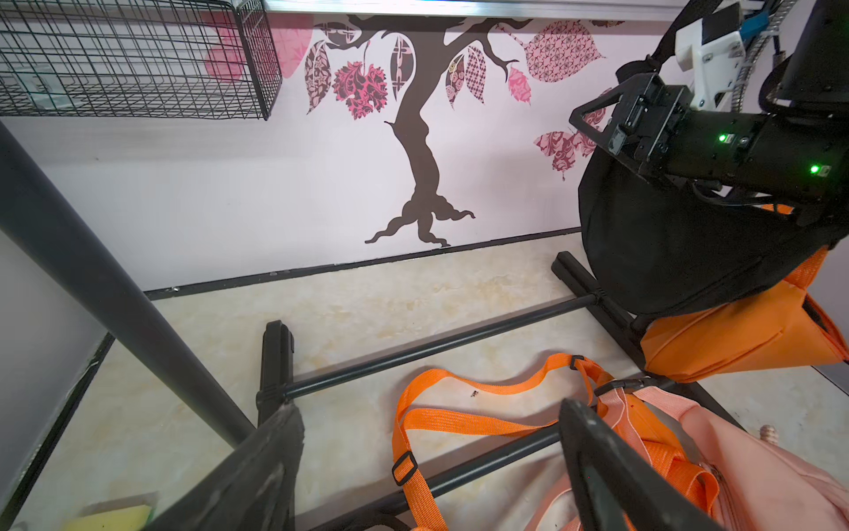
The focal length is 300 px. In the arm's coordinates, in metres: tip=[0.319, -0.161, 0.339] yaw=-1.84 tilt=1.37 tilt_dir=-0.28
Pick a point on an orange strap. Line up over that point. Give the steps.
Orange strap: pixel (420, 419)
Going straight down, the gripper lands: below the image
Offset right in the image: about 0.004 m
Offset up in the image: about 0.137 m
Image right, in the arm's axes = (cos(yaw), sin(yaw)) = (cos(-1.84), sin(-1.84)) = (-0.266, -0.964)
Image up, in the arm's axes = (-sin(yaw), cos(yaw)) = (0.964, -0.266)
Move = offset right * image right + offset up * image up = 0.004 * (-0.266, -0.964) + 0.137 * (0.964, -0.266) = (0.131, -0.040) m
Target = tip + move = (0.319, -0.161) + (0.131, -0.040) = (0.450, -0.201) m
Length of the move = sqrt(0.131^2 + (-0.040)^2) = 0.137 m
Lined up before moving (within 0.02 m)? 0.137 >= 0.02, so no
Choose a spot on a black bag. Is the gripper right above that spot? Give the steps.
Black bag: pixel (682, 255)
Going straight down, the gripper lands: below the image
Offset right in the image: about 0.293 m
Offset up in the image: about 0.217 m
Image right, in the arm's axes = (cos(yaw), sin(yaw)) = (cos(-1.84), sin(-1.84)) = (-0.266, -0.964)
Image up, in the arm's axes = (-sin(yaw), cos(yaw)) = (0.964, -0.266)
Move = offset right * image right + offset up * image up = 0.293 * (-0.266, -0.964) + 0.217 * (0.964, -0.266) = (0.131, -0.340) m
Target = tip + move = (0.319, -0.161) + (0.131, -0.340) = (0.450, -0.501) m
Length of the move = sqrt(0.131^2 + (-0.340)^2) = 0.364 m
Lined up (within 0.02 m)? 0.364 >= 0.02, so no
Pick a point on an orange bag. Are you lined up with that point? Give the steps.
Orange bag: pixel (759, 332)
Going straight down, the gripper lands: below the image
Offset right in the image: about 0.345 m
Offset up in the image: about 0.145 m
Image right, in the arm's axes = (cos(yaw), sin(yaw)) = (cos(-1.84), sin(-1.84)) = (-0.266, -0.964)
Image up, in the arm's axes = (-sin(yaw), cos(yaw)) = (0.964, -0.266)
Move = offset right * image right + offset up * image up = 0.345 * (-0.266, -0.964) + 0.145 * (0.964, -0.266) = (0.048, -0.371) m
Target = tip + move = (0.319, -0.161) + (0.048, -0.371) = (0.367, -0.532) m
Length of the move = sqrt(0.048^2 + (-0.371)^2) = 0.374 m
Lined up (within 0.02 m)? 0.374 >= 0.02, so no
